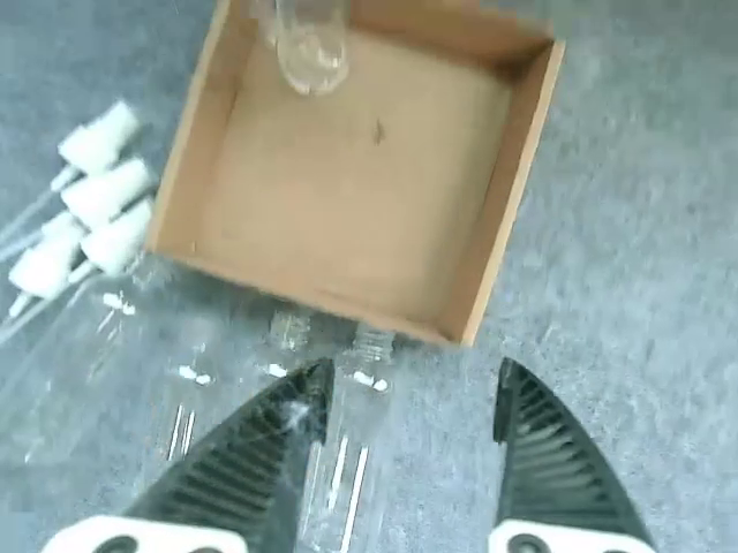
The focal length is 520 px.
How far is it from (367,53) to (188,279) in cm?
15.0

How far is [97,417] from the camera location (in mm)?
272

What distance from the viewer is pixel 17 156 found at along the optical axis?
0.270 metres

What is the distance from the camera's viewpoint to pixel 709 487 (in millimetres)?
279

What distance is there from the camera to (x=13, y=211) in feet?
0.886

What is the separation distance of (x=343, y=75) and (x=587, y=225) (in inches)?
5.92

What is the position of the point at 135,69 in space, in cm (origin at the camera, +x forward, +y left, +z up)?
(27.1, 12.8, 10.8)

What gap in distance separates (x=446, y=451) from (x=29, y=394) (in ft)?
0.722

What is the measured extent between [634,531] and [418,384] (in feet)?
0.656

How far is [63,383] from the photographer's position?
271mm

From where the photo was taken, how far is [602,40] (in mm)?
275

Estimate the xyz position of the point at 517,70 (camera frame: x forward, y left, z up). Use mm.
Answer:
(268, -69, 106)

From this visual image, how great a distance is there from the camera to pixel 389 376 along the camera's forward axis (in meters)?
0.275

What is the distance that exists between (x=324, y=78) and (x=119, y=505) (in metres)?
0.247

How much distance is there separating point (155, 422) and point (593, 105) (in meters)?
0.284

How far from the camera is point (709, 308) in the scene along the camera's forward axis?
0.278 m

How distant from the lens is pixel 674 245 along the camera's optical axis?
0.277 metres

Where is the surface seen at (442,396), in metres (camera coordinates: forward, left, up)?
(0.275, -0.032, -0.063)
